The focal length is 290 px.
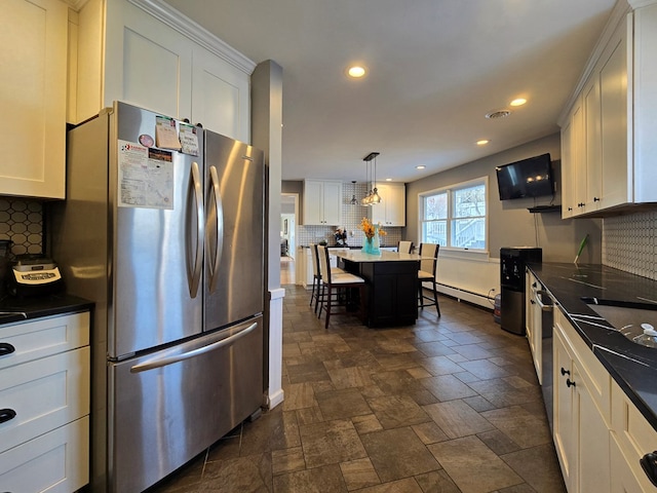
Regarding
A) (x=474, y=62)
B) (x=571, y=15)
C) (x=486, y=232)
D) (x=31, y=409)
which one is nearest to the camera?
(x=31, y=409)

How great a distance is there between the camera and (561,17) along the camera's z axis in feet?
5.40

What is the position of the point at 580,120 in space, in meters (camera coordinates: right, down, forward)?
(2.07, -1.03, 2.37)

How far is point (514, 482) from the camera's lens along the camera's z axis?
1.40 m

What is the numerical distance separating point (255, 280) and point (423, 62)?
6.28ft

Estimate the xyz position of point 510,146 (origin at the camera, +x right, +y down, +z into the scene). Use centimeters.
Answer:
(255, -140, 403)

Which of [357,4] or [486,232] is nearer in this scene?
[357,4]

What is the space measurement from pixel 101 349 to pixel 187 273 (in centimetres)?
45

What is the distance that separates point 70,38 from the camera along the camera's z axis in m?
1.47

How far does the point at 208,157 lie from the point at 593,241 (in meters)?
3.91

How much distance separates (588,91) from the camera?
214 cm

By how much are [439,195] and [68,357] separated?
6023mm

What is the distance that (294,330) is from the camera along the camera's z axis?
3.63 m

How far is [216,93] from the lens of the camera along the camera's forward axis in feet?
6.17

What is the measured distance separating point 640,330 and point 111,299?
232cm

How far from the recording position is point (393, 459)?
1.55m

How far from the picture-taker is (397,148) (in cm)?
414

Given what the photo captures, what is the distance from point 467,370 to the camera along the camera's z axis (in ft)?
8.39

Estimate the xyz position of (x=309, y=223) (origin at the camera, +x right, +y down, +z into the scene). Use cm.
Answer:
(-42, -52, 645)

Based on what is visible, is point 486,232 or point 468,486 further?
point 486,232

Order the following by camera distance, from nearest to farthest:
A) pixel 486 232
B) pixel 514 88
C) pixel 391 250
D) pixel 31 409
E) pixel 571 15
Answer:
pixel 31 409 → pixel 571 15 → pixel 514 88 → pixel 486 232 → pixel 391 250

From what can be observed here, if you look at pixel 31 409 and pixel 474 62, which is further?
pixel 474 62

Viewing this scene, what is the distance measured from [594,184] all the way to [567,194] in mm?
962
